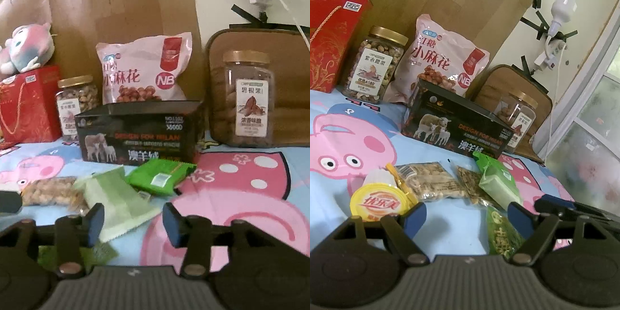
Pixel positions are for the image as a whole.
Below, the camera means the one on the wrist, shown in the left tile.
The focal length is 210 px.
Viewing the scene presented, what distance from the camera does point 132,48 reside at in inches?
17.60

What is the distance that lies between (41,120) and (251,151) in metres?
0.48

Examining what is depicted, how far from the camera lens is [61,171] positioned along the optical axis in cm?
32.8

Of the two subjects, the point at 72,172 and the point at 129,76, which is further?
the point at 129,76

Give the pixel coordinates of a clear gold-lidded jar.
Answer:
[77,103]

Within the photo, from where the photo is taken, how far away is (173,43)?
0.44 meters

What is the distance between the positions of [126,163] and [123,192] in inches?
4.22

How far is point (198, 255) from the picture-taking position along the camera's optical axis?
0.210ft

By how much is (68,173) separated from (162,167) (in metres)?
0.16

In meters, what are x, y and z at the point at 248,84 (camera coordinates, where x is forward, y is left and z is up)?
(0.312, -0.158, 0.117)

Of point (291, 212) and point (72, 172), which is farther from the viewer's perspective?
point (72, 172)

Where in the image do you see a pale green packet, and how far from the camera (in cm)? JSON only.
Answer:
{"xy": [121, 202], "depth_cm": 21.2}

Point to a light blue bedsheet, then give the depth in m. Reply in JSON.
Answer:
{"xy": [307, 179], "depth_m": 0.239}

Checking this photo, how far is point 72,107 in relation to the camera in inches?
17.59

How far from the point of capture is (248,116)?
0.33 meters

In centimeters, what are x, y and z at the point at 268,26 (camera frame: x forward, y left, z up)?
(37.7, -27.7, 30.1)

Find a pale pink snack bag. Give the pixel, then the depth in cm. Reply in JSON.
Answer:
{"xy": [143, 69], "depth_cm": 43.9}

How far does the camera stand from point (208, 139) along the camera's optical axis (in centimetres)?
42.5

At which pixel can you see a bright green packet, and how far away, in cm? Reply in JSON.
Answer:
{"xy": [161, 175], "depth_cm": 25.0}

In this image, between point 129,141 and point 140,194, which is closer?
point 140,194

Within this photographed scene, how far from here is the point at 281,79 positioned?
1.356 ft

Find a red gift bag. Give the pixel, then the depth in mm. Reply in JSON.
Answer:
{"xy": [27, 106], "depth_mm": 460}

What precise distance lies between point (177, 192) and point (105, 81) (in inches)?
13.67
